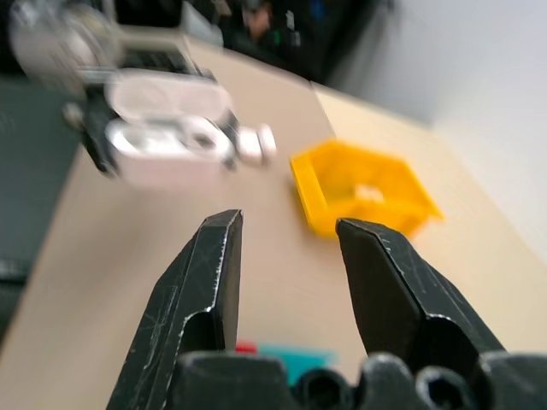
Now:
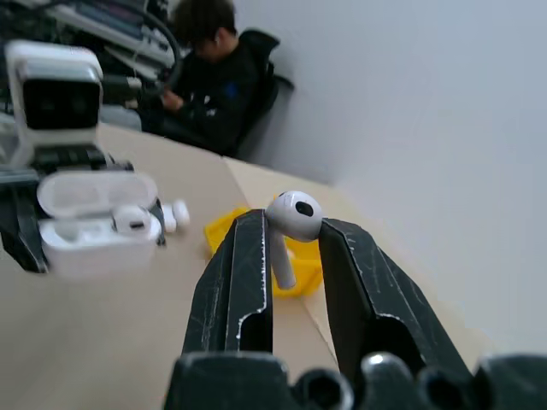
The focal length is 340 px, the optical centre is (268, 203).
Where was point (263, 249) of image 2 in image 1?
on the gripper
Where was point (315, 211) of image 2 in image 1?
moved
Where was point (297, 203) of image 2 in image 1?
moved
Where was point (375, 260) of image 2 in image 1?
on the gripper
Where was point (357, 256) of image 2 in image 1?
on the gripper
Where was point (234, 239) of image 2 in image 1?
on the gripper
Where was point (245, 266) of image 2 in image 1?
on the gripper
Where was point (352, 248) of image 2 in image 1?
on the gripper
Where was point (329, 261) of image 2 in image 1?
on the gripper
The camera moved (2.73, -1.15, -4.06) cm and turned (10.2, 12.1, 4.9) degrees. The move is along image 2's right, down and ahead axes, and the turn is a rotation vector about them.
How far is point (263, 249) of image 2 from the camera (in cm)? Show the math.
In image 1: it moves with the camera, so can't triangulate
Depth by eye ≈ 7.2 cm
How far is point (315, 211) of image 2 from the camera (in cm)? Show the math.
In image 1: it moved, so can't triangulate
Depth by eye ≈ 9.6 cm
